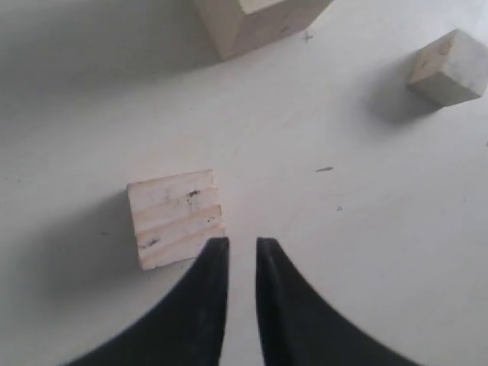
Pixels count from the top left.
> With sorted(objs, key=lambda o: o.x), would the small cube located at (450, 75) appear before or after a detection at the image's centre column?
after
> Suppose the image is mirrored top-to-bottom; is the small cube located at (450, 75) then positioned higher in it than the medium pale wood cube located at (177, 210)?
no
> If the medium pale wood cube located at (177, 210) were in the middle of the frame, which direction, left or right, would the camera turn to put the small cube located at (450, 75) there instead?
right
